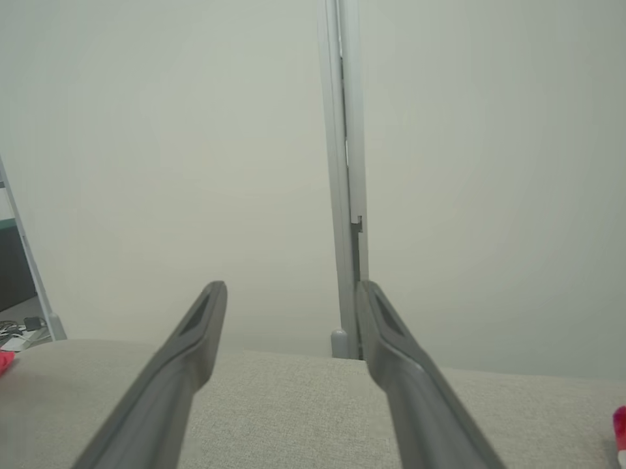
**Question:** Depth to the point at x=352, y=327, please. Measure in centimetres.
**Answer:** The estimated depth of the point at x=352, y=327 from the camera is 71.1 cm.

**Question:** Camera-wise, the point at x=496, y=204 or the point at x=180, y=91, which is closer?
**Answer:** Measured from the camera, the closer of the point at x=496, y=204 and the point at x=180, y=91 is the point at x=496, y=204.

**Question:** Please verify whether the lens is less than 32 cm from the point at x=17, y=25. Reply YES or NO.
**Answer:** NO

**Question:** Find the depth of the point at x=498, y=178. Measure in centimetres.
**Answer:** The distance between the lens and the point at x=498, y=178 is 58.5 cm.

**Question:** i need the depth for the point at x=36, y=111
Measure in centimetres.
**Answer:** By my estimate, the point at x=36, y=111 is 78.9 cm from the camera.

